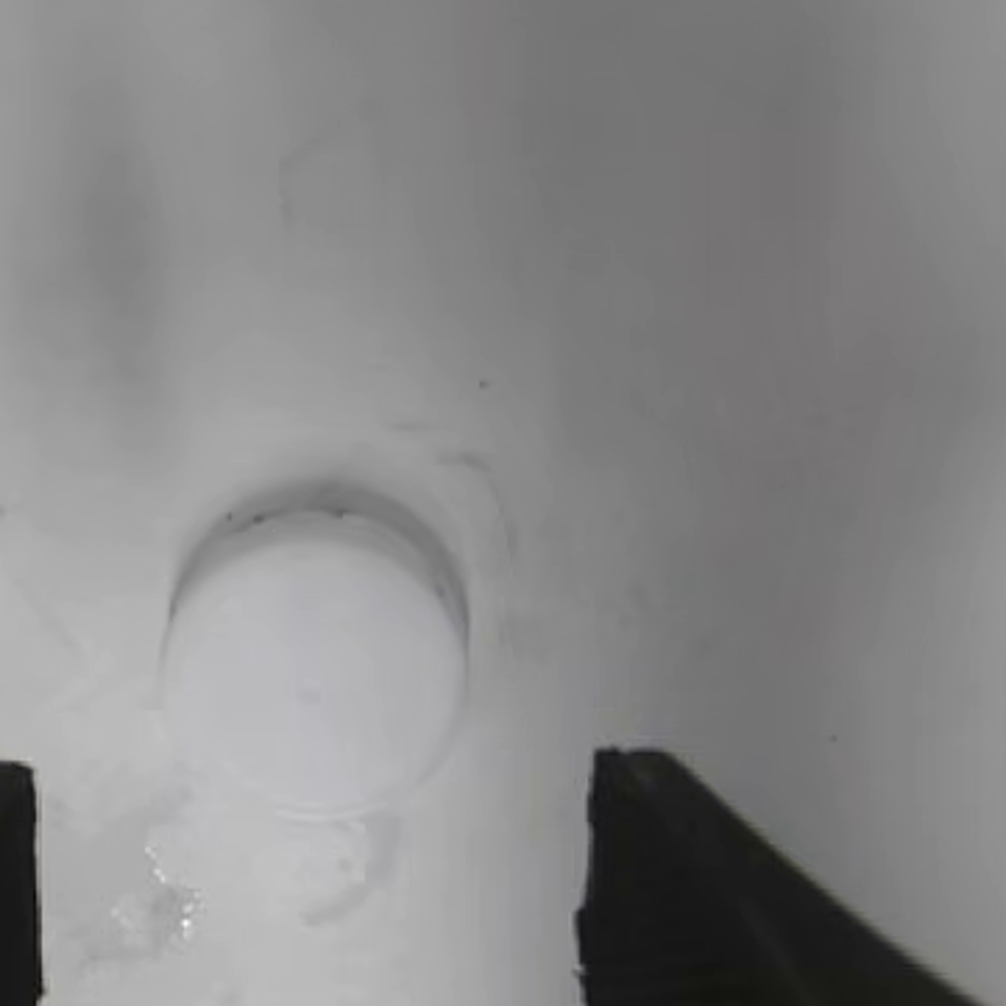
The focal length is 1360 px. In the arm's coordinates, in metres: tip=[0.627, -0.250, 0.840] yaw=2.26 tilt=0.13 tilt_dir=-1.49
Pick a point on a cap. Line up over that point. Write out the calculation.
Cap: at (316, 653)
Going straight down, the gripper lands at: (351, 647)
Error right in the image ≈ -0.005 m
Error up in the image ≈ -0.001 m
Image right, in the arm's axes = (cos(yaw), sin(yaw)) = (cos(2.26), sin(2.26)) = (-0.636, 0.772)
Image up, in the arm's axes = (-sin(yaw), cos(yaw)) = (-0.772, -0.636)
Move = error right · image right + error up · image up = -0.005 · (-0.636, 0.772) + (-0.001) · (-0.772, -0.636) = (0.004, -0.003) m
Target = tip + move = (0.627, -0.250) + (0.004, -0.003) = (0.631, -0.253) m
Distance to move = √(0.004² + (-0.003)²) = 0.005 m
Lined up before moving (within 0.02 m)? 0.005 < 0.02, so yes
